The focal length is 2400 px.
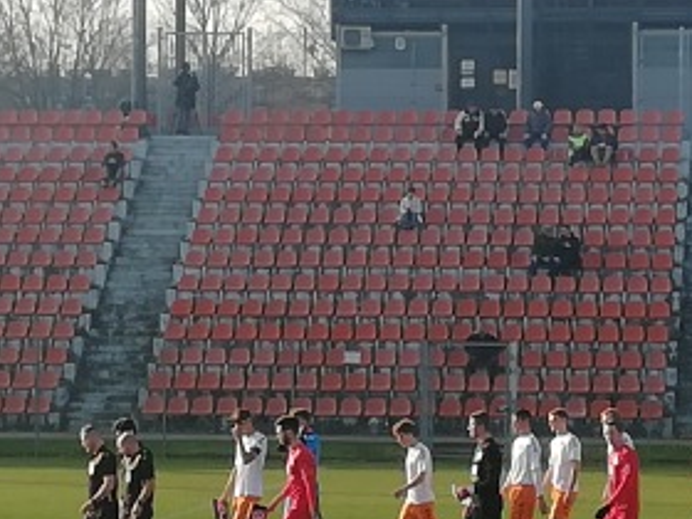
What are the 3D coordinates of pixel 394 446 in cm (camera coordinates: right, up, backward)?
(98, -379, -4879)

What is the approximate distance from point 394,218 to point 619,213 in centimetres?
515

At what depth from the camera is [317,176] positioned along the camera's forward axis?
57526 millimetres

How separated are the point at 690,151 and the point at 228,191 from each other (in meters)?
11.3

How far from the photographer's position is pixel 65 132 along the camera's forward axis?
61.1m

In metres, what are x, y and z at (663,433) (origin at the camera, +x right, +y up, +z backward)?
(6.49, -3.56, -49.14)

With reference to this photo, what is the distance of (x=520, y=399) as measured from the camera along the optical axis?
4988 cm

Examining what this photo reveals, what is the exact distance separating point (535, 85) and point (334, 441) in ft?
59.8

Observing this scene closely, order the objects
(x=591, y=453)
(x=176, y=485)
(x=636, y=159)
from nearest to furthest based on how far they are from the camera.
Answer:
(x=176, y=485) < (x=591, y=453) < (x=636, y=159)

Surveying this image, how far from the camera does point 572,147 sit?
187 feet

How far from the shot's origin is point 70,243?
55946 mm

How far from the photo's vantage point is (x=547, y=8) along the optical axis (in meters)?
64.1

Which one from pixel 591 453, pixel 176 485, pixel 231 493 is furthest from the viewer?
pixel 591 453

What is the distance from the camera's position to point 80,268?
5515 centimetres

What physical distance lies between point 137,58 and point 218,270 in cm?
958

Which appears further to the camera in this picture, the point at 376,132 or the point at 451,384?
the point at 376,132

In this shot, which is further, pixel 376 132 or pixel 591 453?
pixel 376 132

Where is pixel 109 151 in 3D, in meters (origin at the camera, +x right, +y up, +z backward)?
(-5.72, 2.60, -58.31)

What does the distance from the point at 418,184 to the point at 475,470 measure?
32787mm

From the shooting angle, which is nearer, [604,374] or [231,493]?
[231,493]

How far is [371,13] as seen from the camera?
64.8 m

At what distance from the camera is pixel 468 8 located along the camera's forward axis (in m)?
64.7

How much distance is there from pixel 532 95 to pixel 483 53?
135 inches
